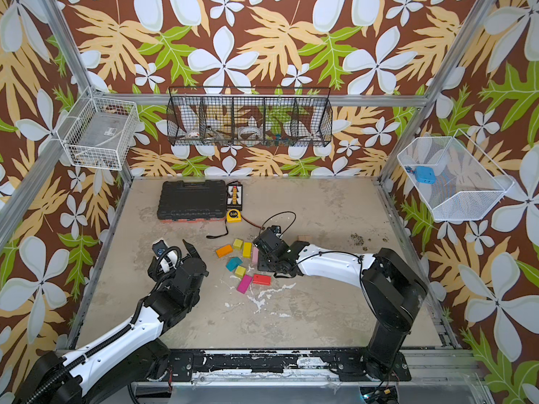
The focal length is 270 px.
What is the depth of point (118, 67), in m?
0.876
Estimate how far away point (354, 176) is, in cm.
126.9
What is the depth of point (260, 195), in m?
1.170
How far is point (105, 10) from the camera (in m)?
0.755
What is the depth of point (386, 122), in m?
1.045
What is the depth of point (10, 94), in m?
0.622
